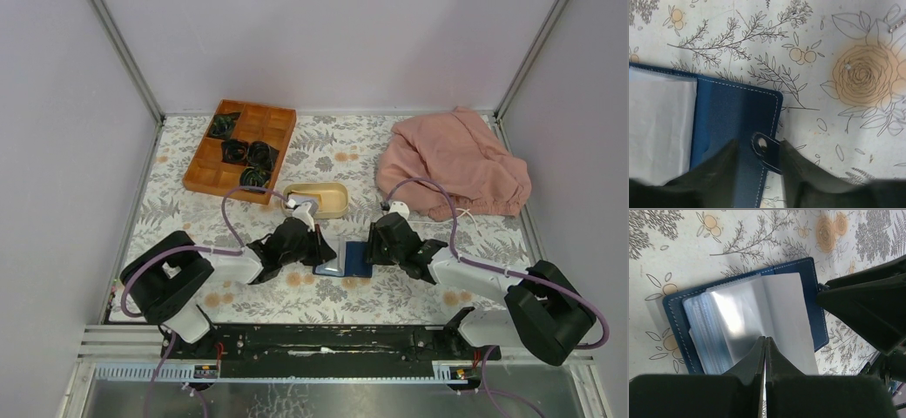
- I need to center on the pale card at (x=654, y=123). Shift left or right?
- Left.
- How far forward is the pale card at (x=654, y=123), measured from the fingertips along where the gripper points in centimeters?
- 1.5 cm.
